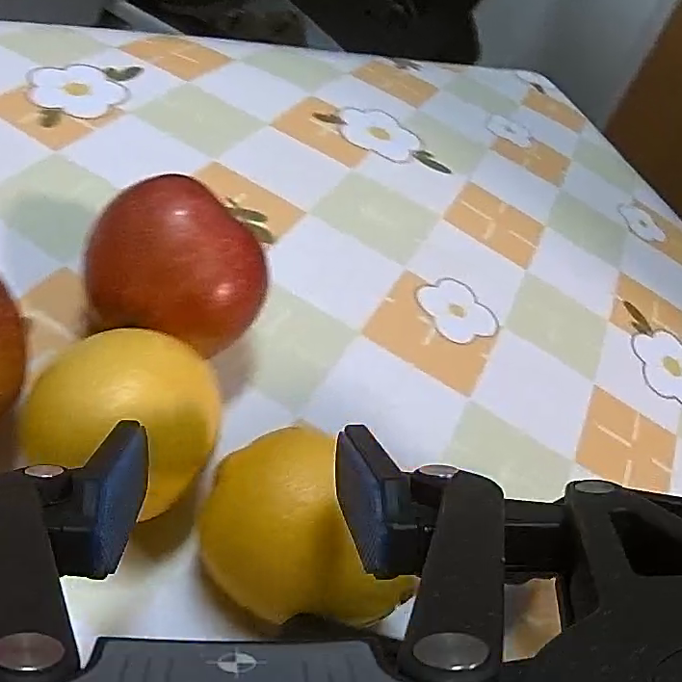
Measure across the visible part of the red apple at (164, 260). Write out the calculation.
Actual size ~ 6.4 cm
Edges: (87, 243), (269, 283)
Size in pixels = sqrt((269 - 87)**2 + (283 - 243)**2) = 186 px
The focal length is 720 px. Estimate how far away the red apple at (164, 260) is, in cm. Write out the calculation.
Depth = focal length * actual size / size in pixels = 720 * 6.4 / 186 = 24.8 cm
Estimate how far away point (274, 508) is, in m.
0.164
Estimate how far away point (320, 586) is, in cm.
16.0
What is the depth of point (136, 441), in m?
0.134
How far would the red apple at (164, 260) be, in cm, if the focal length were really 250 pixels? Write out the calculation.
Depth = focal length * actual size / size in pixels = 250 * 6.4 / 186 = 8.6 cm
